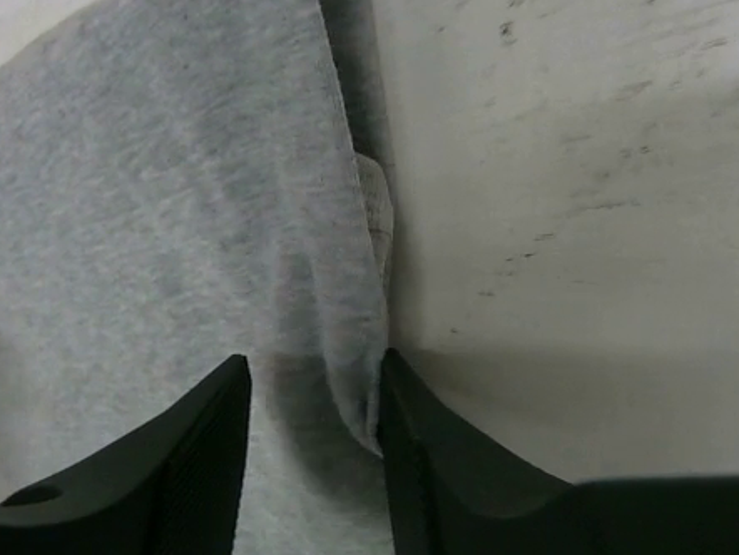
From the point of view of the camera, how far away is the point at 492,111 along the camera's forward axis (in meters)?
0.121

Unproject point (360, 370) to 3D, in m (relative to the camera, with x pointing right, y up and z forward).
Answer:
(-0.002, -0.020, 0.145)

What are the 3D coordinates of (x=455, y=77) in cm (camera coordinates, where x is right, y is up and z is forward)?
(1.6, 3.7, 12.3)

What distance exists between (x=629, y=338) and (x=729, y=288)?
0.019 metres

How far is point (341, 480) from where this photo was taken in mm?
162

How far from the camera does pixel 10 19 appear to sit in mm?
208

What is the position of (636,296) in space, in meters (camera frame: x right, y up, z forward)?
(0.046, -0.003, 0.115)

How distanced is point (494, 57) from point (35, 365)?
0.687ft

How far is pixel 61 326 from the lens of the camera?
0.728 feet

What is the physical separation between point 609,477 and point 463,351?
0.037 meters

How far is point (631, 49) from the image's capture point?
4.12 inches

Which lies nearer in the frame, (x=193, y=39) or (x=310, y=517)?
(x=193, y=39)

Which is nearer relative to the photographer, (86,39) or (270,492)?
(86,39)

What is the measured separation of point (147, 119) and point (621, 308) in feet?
0.369

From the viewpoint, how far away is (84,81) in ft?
0.525

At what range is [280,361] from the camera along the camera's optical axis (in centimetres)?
16.0

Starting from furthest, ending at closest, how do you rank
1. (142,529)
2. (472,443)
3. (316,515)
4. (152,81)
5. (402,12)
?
(316,515) > (152,81) > (402,12) > (472,443) > (142,529)

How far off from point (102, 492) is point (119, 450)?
0.060 feet

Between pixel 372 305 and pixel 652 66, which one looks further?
pixel 372 305

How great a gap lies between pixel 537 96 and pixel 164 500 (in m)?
0.088

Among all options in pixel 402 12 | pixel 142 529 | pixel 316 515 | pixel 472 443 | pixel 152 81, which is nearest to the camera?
pixel 142 529

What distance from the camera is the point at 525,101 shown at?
0.117m

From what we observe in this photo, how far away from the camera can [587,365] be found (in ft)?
0.407
